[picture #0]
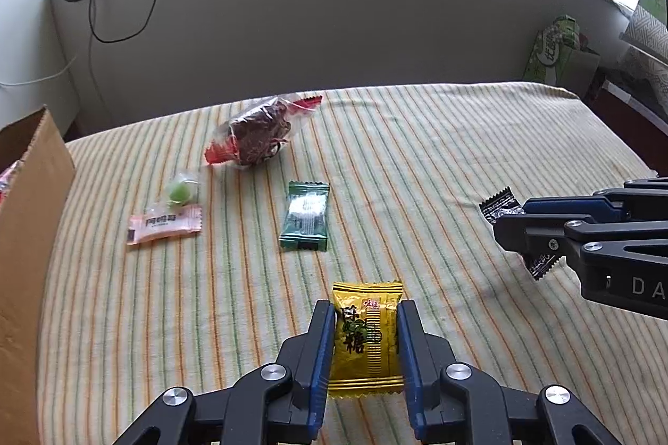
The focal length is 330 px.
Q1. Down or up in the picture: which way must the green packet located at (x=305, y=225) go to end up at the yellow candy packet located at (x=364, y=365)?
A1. down

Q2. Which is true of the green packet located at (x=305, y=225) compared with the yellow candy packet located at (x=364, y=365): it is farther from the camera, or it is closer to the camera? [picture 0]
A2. farther

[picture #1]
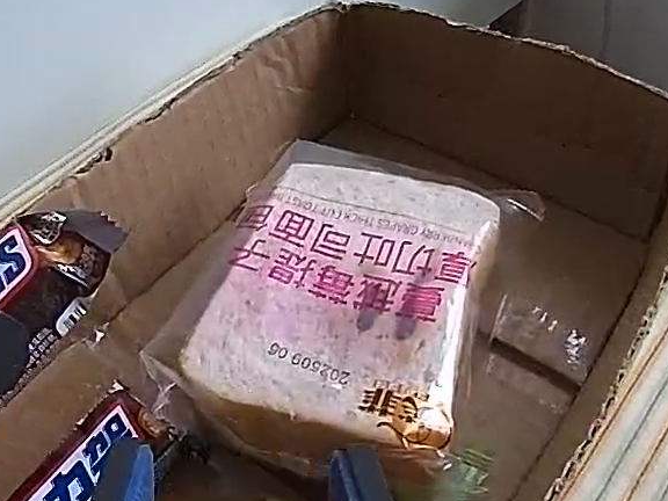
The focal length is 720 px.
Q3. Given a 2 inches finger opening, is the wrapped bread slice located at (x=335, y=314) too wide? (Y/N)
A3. Y

